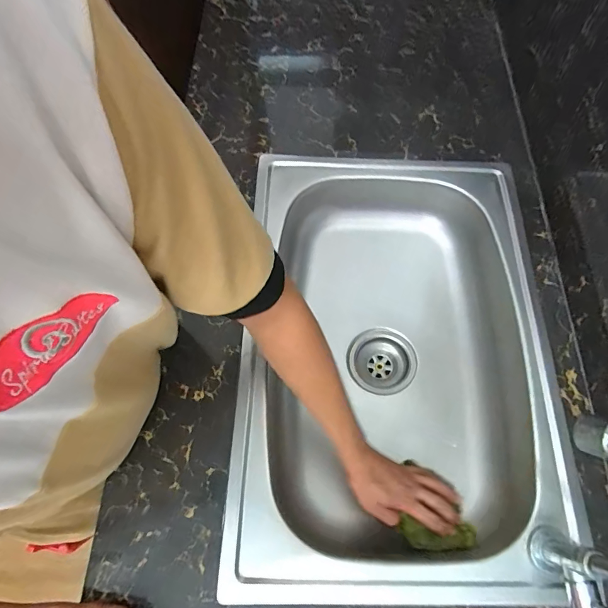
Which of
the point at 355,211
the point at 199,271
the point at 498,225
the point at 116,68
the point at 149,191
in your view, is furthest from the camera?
the point at 355,211

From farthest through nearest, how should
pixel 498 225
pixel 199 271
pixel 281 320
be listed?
pixel 498 225 → pixel 281 320 → pixel 199 271

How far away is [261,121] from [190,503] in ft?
1.959

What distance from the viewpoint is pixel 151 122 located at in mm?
207

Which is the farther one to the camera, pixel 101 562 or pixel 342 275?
pixel 342 275

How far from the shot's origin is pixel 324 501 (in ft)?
1.584

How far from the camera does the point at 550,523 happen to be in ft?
1.303

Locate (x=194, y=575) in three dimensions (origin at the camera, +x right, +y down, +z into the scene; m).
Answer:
(-0.116, 0.290, 0.391)

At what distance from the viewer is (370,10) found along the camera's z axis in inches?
33.29

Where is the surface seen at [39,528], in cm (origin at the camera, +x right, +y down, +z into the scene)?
(-32.0, 27.4, 46.0)

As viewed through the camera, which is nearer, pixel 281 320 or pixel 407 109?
pixel 281 320

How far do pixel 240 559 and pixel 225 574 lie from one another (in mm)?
19

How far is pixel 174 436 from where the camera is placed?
0.457m

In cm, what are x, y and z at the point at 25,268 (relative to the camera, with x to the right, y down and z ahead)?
(-12.8, -1.5, 18.5)

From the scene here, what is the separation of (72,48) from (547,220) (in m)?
0.618

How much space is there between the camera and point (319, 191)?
25.35 inches

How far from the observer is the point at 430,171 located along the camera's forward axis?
2.054 feet

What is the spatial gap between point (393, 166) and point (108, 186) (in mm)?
524

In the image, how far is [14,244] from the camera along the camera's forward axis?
180 mm

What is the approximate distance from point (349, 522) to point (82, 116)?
492 mm

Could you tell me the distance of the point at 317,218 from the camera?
0.662 meters

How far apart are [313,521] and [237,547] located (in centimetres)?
11.1

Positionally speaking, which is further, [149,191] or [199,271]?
[199,271]
